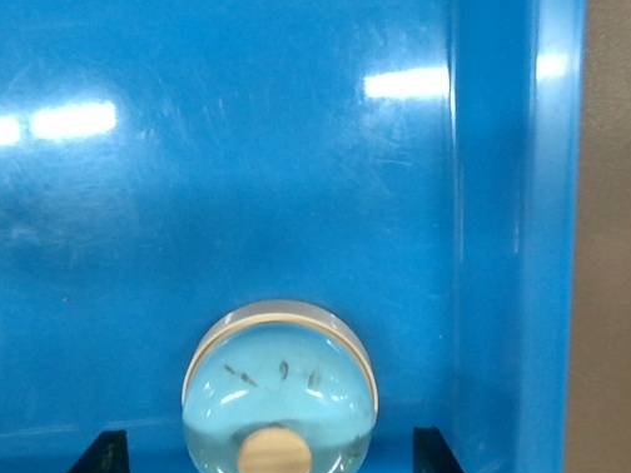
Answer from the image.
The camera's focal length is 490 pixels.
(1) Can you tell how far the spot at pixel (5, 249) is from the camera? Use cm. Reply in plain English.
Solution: Along the camera's viewing axis, the spot at pixel (5, 249) is 15.9cm out.
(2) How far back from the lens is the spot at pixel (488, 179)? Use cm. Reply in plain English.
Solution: The distance from the camera to the spot at pixel (488, 179) is 14.2cm.
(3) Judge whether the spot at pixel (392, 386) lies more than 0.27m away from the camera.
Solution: No.
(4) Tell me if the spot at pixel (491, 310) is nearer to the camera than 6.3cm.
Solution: No.
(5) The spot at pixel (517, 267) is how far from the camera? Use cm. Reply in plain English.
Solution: From where the picture was taken, the spot at pixel (517, 267) is about 13.5cm away.
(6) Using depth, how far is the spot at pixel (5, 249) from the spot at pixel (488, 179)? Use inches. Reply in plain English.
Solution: The Euclidean distance from the spot at pixel (5, 249) to the spot at pixel (488, 179) measures 6.2in.
